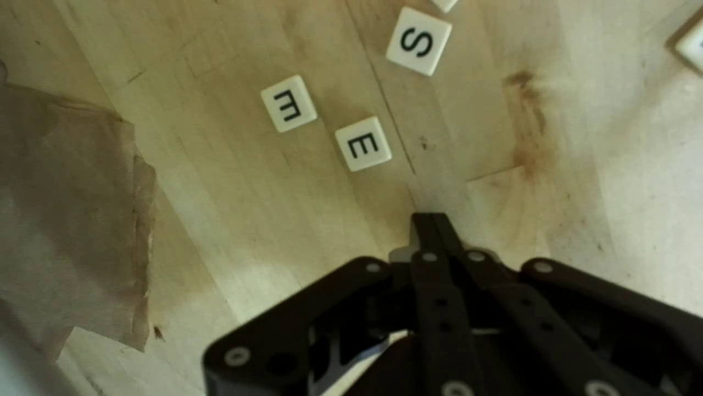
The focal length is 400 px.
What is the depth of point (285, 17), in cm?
15.6
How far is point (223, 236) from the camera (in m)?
0.20
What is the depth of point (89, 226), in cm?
21.7
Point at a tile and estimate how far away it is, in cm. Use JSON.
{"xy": [420, 34], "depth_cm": 14.4}
